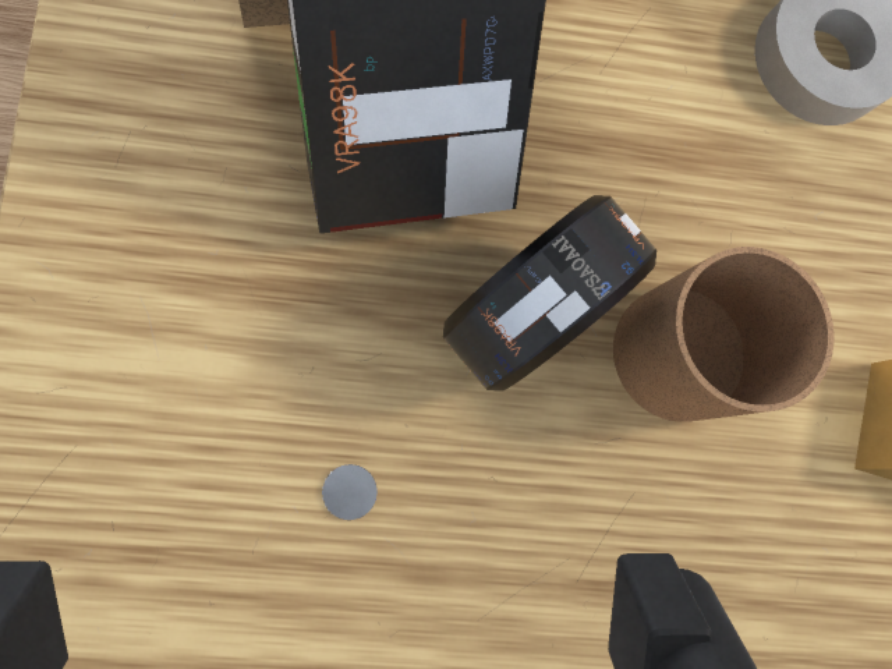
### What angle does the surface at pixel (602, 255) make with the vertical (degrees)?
77

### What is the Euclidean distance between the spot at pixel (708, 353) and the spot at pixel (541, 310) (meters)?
0.124

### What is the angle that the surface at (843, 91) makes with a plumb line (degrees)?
90

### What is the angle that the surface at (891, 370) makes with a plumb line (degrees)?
0

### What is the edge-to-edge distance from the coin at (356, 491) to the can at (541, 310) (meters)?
0.062

